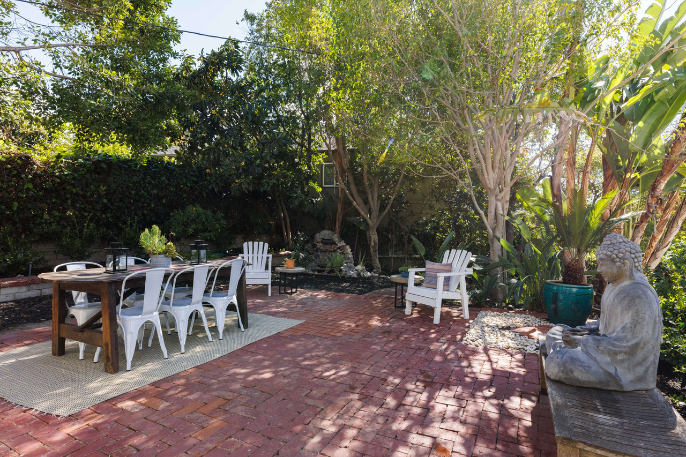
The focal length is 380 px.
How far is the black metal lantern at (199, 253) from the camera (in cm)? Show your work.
Opposite edges: (198, 239), (198, 264)
Real size ≈ 29.9 cm
Apparent size = 264 - 239 = 25 px
Depth = focal length × real size / apparent size = 380 × 29.9 / 25 = 454.5 cm
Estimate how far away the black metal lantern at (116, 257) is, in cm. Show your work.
Opposite edges: (115, 242), (115, 272)
Real size ≈ 31.3 cm
Apparent size = 272 - 242 = 30 px
Depth = focal length × real size / apparent size = 380 × 31.3 / 30 = 396.5 cm
